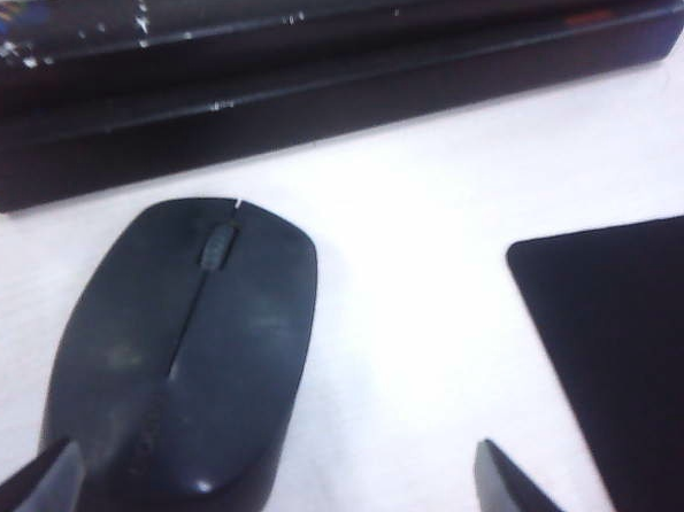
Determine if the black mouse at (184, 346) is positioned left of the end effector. Yes
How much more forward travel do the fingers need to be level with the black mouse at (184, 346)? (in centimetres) The approach-axis offset between the TCP and the black mouse at (184, 346) is 3.0 centimetres.
